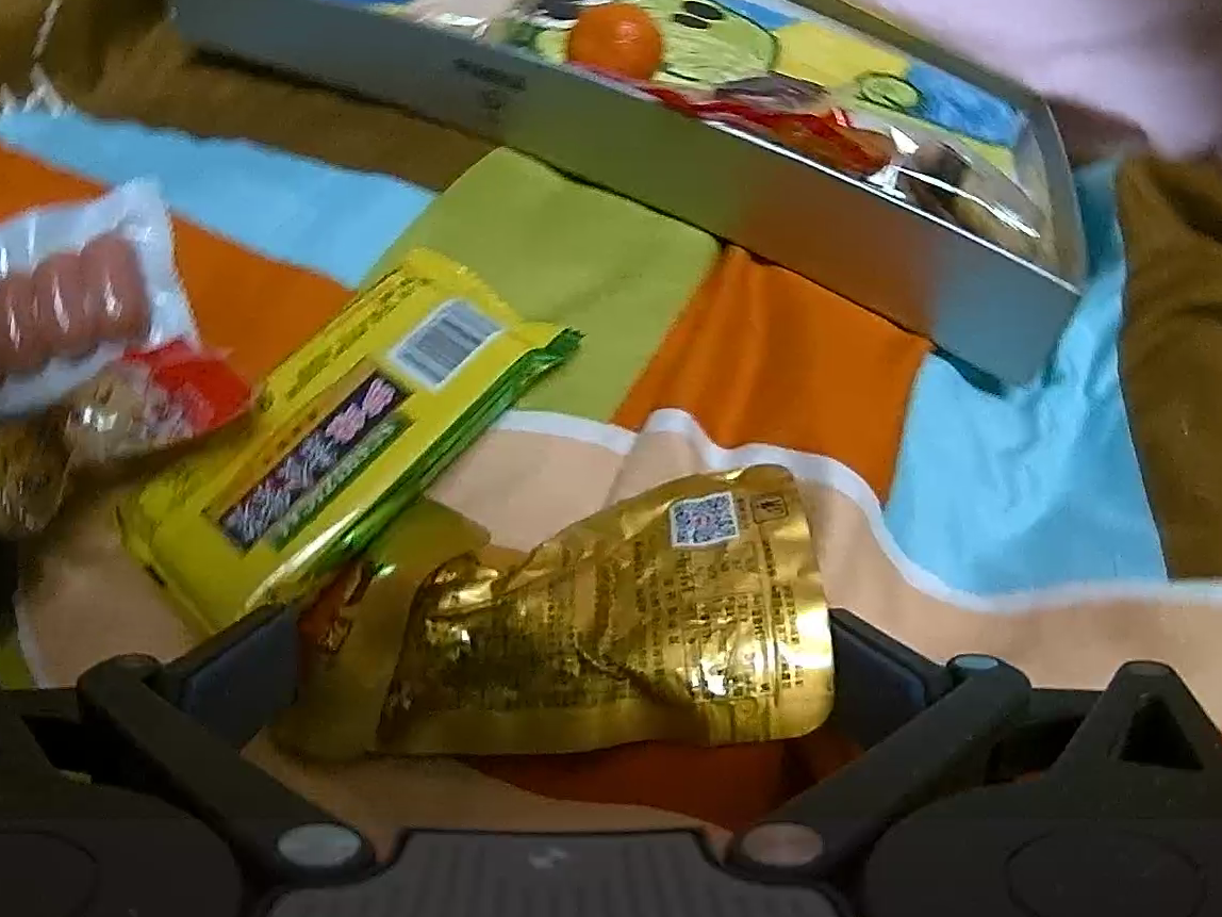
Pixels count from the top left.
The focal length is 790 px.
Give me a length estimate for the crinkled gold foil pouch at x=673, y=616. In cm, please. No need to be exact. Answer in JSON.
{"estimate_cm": 8}
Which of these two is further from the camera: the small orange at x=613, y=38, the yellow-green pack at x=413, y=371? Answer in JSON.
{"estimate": "small orange"}
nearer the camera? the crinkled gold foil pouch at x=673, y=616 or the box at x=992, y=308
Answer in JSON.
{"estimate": "crinkled gold foil pouch"}
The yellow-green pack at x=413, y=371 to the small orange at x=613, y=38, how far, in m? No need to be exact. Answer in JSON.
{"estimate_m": 0.15}
